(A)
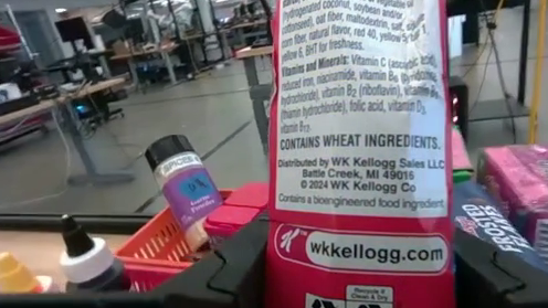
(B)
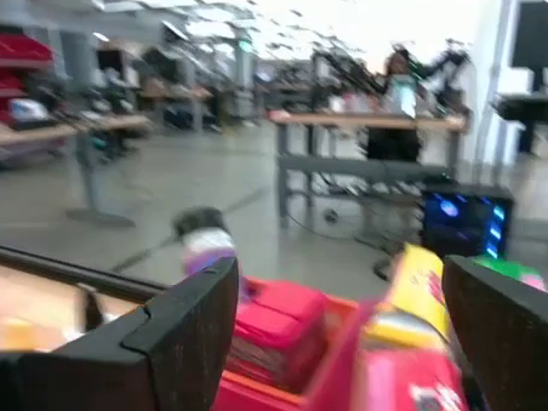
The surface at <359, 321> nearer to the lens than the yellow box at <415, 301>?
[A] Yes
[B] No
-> B
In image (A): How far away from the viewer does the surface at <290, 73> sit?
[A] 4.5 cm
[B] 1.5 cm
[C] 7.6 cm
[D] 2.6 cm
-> C
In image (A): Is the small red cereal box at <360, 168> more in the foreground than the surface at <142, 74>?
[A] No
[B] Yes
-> B
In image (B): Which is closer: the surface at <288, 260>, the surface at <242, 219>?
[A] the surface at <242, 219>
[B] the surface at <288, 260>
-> B
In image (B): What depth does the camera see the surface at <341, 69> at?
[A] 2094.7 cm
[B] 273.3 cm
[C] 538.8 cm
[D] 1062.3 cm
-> B
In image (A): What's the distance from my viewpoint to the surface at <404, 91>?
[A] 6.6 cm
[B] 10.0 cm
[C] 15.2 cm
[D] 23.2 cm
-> A
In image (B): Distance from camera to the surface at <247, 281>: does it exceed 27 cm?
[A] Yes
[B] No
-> A
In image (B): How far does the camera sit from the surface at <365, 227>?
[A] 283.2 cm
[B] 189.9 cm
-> A
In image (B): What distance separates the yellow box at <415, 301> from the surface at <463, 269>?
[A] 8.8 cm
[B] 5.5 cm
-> A
